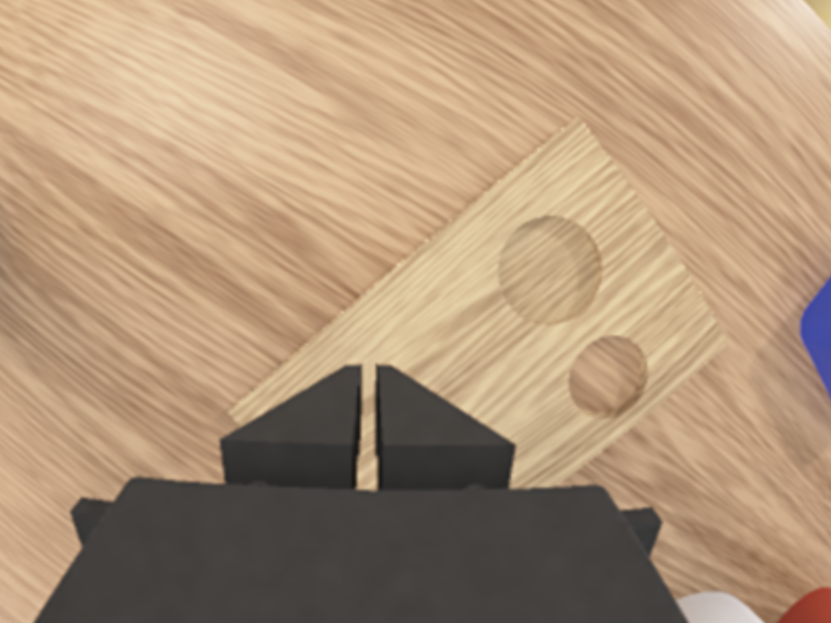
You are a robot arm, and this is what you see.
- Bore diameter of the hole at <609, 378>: 4.1 centimeters
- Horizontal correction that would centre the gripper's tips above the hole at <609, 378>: 10.6 centimeters
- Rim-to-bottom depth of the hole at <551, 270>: 0.8 centimeters
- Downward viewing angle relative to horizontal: 80 degrees
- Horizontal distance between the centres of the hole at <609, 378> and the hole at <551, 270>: 5.8 centimeters
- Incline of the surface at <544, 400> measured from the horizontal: 0 degrees
